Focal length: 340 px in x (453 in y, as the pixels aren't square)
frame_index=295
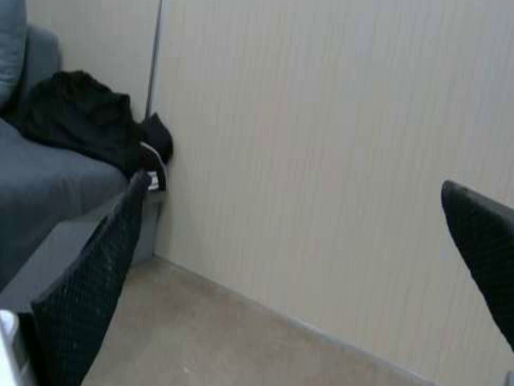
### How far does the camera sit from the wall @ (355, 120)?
1033 mm

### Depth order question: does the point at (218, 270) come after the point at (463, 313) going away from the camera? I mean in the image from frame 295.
Yep

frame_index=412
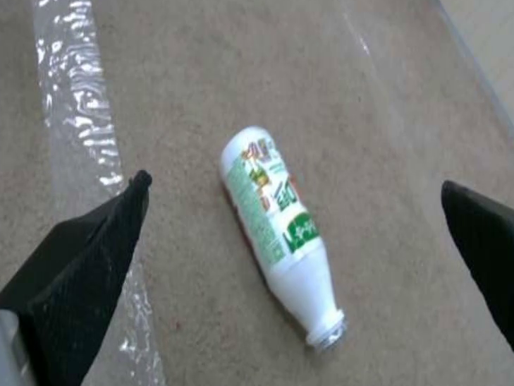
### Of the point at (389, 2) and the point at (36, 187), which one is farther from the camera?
The point at (389, 2)

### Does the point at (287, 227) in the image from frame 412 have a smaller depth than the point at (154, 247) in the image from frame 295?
Yep

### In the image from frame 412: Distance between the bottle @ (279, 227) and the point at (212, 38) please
207 mm

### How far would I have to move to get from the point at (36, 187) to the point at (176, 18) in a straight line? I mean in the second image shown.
203 mm

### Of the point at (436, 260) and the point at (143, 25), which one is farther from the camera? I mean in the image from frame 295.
The point at (143, 25)

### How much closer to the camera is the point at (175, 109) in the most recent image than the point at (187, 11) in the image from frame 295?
858 mm

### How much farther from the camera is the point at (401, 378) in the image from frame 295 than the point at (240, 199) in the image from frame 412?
712 mm

